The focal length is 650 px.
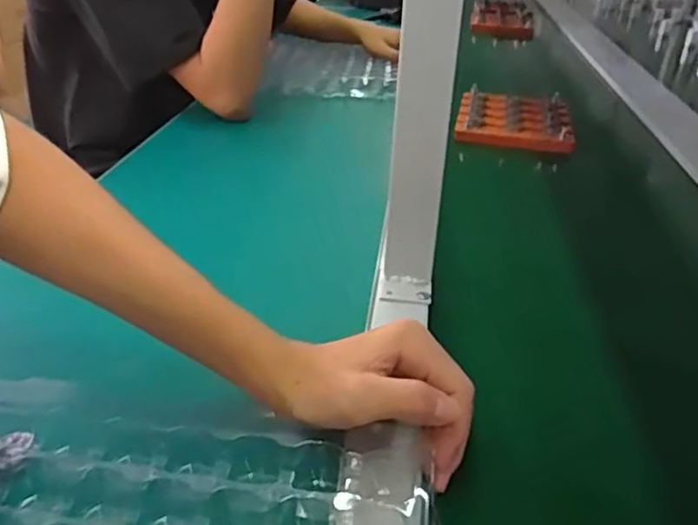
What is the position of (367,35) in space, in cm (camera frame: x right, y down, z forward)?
(3.2, -39.2, 111.8)

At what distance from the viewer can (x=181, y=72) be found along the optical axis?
81.1 centimetres

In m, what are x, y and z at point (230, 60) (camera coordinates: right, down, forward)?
(-0.150, -0.255, 0.819)

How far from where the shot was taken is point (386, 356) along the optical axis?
32.4 centimetres

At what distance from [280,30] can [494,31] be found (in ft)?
1.99

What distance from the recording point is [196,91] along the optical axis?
2.710 ft

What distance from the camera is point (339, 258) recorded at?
80.5 centimetres

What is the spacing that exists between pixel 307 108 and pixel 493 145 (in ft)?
0.84

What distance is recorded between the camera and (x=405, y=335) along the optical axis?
1.083 ft

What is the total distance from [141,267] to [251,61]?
57.8 centimetres

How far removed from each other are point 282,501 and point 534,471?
1.952 ft

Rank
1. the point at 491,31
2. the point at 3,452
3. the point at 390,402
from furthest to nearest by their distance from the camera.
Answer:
the point at 491,31 → the point at 3,452 → the point at 390,402

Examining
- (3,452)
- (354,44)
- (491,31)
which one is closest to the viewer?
(3,452)

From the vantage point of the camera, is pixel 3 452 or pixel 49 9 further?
pixel 49 9

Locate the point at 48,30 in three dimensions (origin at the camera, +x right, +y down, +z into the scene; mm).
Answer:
(-412, -317, 887)

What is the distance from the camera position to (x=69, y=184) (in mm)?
326

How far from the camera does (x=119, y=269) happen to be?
0.32 m

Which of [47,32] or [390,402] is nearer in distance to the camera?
[390,402]

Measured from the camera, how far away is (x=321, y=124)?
33.74 inches

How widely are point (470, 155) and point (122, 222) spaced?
0.62 meters

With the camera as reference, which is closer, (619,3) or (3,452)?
(3,452)

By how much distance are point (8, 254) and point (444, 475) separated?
24.7 cm

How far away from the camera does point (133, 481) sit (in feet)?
1.04
